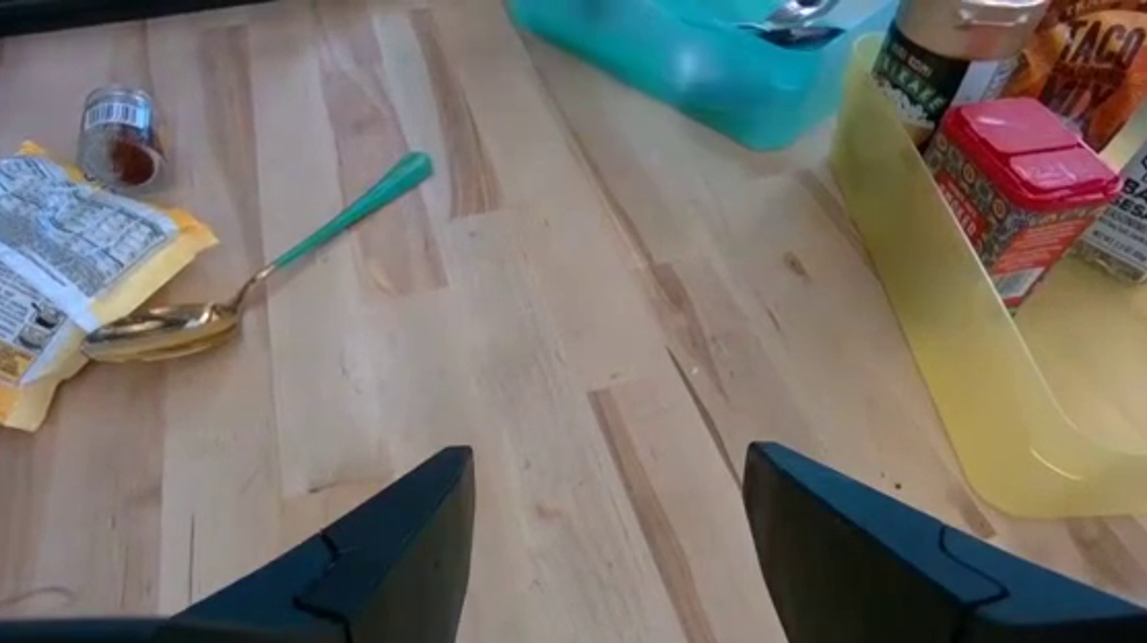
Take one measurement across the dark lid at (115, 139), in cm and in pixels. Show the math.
Real size ≈ 4.2 cm
Opposite edges: (79, 139), (157, 139)
Size in pixels = 157 − 79 = 78 px
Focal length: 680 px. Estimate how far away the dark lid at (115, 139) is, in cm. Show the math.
Distance = focal length × real size / size in pixels = 680 × 4.2 / 78 = 36.6 cm
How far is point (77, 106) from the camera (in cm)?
42.5
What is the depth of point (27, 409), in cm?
27.5
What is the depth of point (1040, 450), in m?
0.237
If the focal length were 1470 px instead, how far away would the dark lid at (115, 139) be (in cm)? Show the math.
Distance = focal length × real size / size in pixels = 1470 × 4.2 / 78 = 79.2 cm
